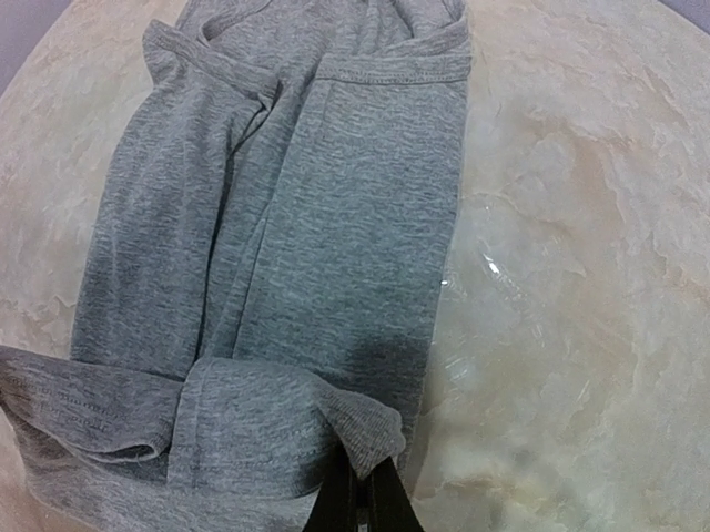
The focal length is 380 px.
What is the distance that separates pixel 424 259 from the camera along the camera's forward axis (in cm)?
16.6

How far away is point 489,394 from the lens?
161mm

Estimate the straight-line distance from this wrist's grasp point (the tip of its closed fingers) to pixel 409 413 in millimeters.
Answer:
68

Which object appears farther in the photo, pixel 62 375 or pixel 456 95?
pixel 456 95

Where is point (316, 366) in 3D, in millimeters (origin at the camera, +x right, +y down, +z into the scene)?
(-18, 45, 164)

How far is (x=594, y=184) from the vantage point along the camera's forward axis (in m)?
0.172

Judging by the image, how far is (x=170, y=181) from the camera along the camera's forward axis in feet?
0.616

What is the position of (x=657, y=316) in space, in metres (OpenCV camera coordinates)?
(0.158, 0.027, 0.154)

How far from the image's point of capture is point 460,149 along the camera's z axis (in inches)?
6.99

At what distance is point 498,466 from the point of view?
0.153 metres

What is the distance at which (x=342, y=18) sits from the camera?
8.40 inches

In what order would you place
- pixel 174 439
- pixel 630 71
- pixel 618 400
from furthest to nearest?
pixel 630 71
pixel 618 400
pixel 174 439

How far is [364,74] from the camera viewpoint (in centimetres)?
17.8

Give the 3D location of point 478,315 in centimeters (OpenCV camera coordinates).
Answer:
(5.6, 2.3, 16.8)

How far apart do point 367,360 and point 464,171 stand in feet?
0.342

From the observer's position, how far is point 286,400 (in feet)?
0.324

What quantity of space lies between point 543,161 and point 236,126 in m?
0.166

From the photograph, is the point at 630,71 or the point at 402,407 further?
the point at 630,71

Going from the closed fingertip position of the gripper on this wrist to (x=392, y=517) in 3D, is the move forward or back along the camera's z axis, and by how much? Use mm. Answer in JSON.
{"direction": "back", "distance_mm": 33}

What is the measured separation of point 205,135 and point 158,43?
87 millimetres

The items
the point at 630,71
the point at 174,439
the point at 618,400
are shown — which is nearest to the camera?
the point at 174,439

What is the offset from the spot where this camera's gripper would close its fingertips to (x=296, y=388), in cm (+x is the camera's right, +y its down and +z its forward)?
(-1.8, -1.9, 0.6)

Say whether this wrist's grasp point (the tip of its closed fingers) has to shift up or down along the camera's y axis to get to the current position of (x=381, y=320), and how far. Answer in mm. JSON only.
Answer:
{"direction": "up", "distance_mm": 28}

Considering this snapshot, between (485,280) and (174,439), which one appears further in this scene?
(485,280)

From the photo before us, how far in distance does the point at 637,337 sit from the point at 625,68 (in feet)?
0.567

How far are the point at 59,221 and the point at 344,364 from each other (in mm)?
230

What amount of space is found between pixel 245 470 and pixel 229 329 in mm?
85
